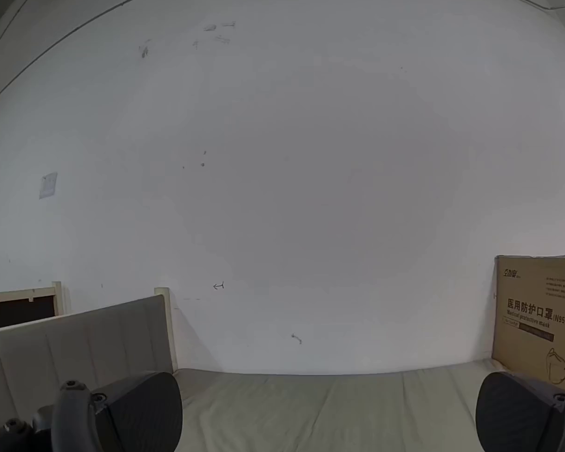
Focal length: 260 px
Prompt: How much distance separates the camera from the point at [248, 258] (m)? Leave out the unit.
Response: 1.108

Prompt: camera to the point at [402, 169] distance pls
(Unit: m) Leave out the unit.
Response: 1.036

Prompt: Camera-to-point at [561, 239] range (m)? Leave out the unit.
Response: 0.836

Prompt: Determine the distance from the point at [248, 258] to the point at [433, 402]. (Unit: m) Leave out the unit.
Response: 0.902

